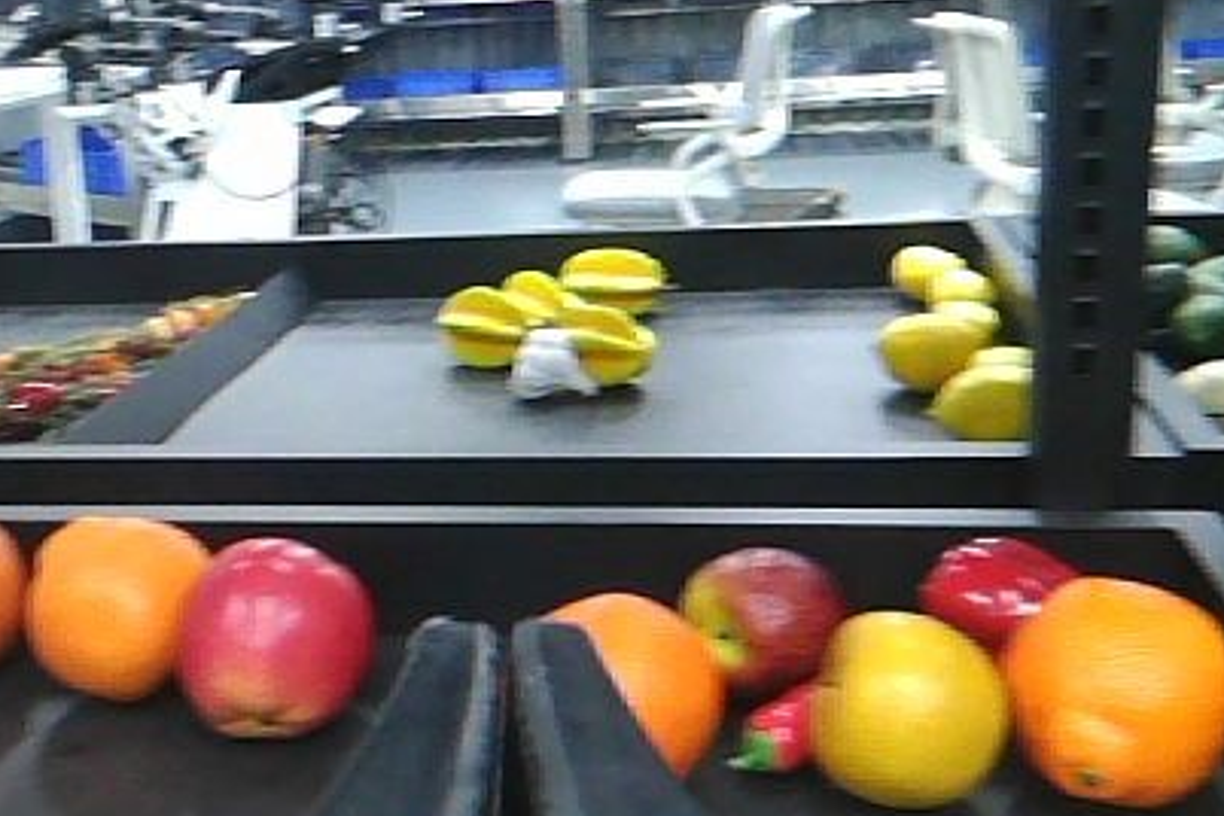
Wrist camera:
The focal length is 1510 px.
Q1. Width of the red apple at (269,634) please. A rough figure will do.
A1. 4 in

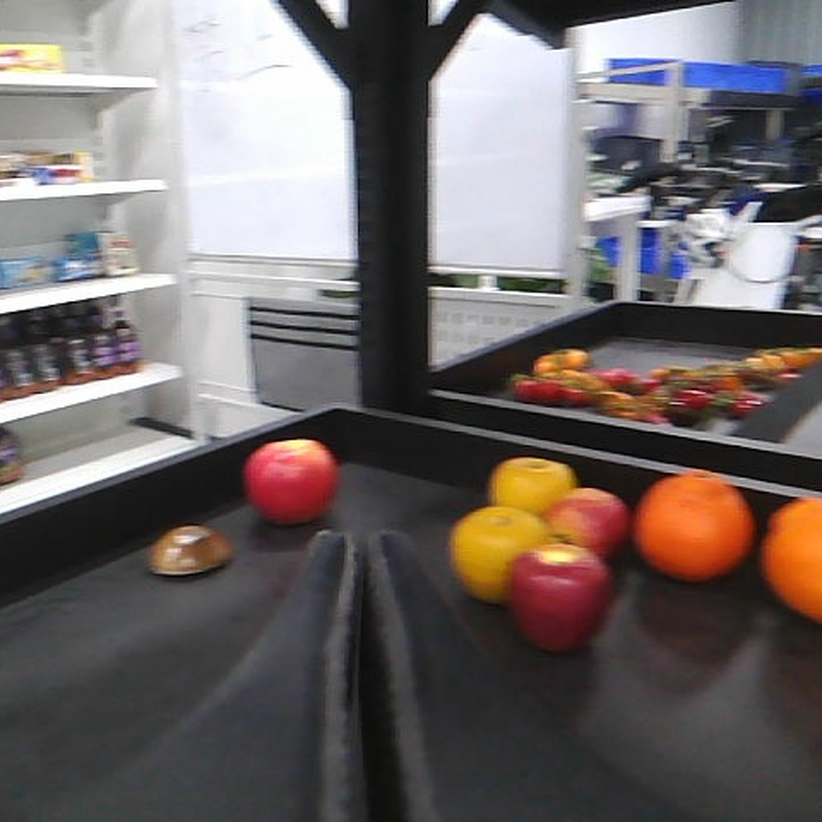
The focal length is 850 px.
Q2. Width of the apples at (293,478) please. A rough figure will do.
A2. 4 in

